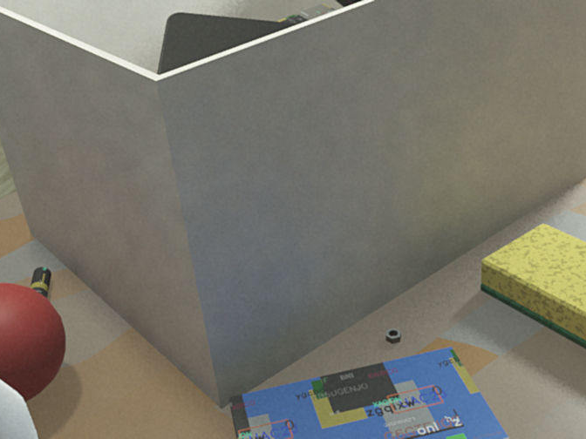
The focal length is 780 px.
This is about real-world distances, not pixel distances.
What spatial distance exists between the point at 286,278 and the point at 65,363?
17.6 centimetres

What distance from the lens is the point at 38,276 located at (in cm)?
60.7

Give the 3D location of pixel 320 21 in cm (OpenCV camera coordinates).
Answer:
(1.5, -10.8, 42.5)

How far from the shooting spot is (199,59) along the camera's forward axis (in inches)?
21.72

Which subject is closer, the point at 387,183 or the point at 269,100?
the point at 269,100

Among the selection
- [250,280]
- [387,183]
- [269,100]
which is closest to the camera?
[269,100]

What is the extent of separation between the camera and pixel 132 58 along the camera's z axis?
690 millimetres

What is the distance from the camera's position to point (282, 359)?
1.666 ft

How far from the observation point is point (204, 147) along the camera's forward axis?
1.327ft

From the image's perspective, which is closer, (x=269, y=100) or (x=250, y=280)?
(x=269, y=100)

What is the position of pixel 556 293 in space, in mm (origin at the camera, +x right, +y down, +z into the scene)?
(171, 48, 510)

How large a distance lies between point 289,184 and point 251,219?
0.104 ft

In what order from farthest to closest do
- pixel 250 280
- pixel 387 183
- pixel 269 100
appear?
pixel 387 183
pixel 250 280
pixel 269 100

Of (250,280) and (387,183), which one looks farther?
(387,183)

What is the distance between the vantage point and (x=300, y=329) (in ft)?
1.67

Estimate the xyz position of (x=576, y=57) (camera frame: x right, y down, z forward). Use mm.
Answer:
(218, -125, 606)

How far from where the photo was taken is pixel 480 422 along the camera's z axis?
0.43 meters

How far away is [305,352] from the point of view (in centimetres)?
52.1

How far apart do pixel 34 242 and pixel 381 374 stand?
359mm

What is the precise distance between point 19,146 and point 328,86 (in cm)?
28.4

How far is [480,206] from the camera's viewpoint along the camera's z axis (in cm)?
59.4

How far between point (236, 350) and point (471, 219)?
0.724 ft

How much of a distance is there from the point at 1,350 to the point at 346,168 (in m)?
0.24
